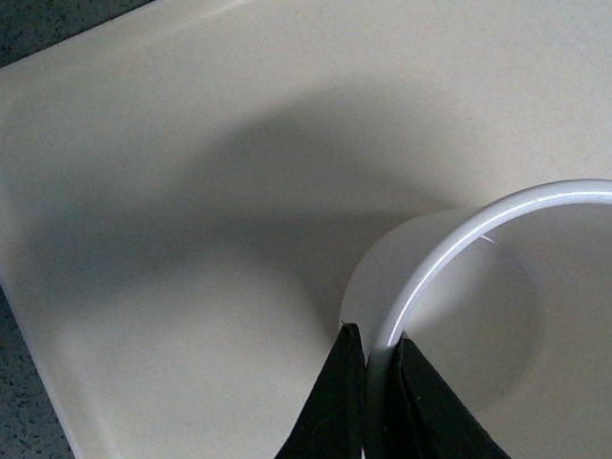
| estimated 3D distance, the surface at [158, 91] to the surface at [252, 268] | 8.0 centimetres |
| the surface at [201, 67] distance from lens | 18.5 centimetres |
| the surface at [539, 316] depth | 16.1 centimetres |
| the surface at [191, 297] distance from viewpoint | 17.5 centimetres |
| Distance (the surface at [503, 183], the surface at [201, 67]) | 12.8 centimetres |
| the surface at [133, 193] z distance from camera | 18.0 centimetres |
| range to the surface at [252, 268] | 17.5 centimetres |
